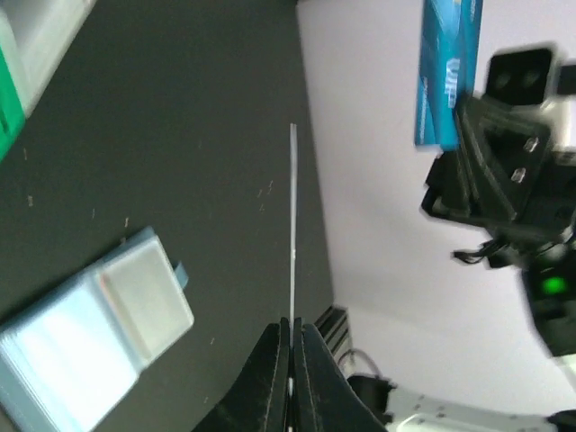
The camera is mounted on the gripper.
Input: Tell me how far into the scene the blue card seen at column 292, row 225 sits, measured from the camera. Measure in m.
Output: approx. 0.608 m
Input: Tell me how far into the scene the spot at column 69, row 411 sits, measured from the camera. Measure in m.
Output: approx. 0.239 m
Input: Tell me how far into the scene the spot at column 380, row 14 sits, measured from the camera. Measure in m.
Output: approx. 0.729 m
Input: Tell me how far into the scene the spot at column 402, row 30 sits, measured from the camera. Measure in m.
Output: approx. 0.714 m
